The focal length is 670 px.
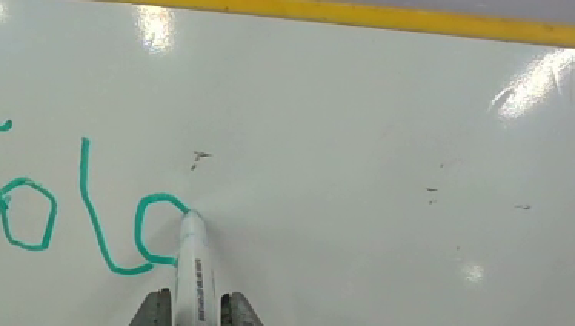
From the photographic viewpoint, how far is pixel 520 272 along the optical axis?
0.215m

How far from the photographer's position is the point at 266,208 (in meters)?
0.215

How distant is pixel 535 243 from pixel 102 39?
0.147 meters

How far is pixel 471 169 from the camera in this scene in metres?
0.209

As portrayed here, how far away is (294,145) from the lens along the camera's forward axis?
0.689 ft

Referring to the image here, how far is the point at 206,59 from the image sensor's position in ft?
0.673

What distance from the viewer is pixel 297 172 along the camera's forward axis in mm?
212

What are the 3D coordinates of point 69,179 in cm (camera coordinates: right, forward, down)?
(-7.3, 21.5, 0.5)

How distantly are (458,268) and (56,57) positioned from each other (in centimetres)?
14.4

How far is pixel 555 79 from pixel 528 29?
0.64 inches

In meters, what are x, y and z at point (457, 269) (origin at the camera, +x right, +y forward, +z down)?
(0.053, 0.216, 0.034)

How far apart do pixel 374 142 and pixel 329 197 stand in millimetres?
22

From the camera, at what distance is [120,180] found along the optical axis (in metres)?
0.215

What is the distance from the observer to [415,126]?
0.680ft

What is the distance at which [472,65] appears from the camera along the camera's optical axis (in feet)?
0.664

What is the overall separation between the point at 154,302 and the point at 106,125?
0.095 metres

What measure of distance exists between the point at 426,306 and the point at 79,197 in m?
0.120

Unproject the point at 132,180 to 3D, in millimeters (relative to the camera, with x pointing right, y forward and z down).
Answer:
(-51, 215, 6)
